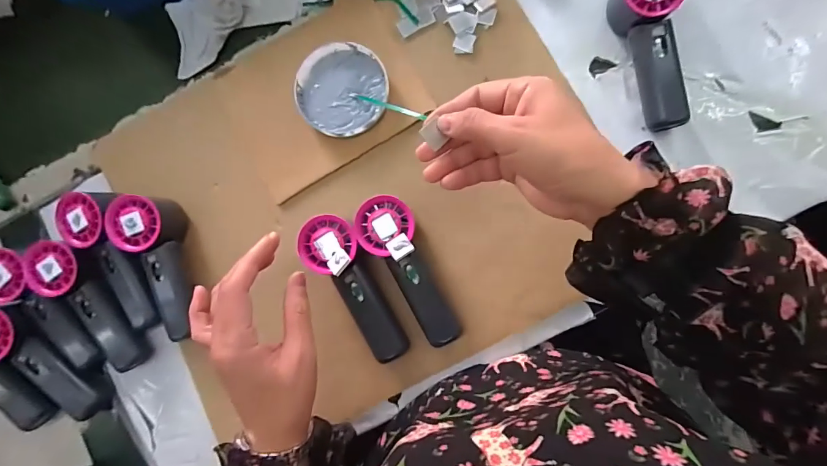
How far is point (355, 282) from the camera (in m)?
0.37
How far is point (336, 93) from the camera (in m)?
0.43
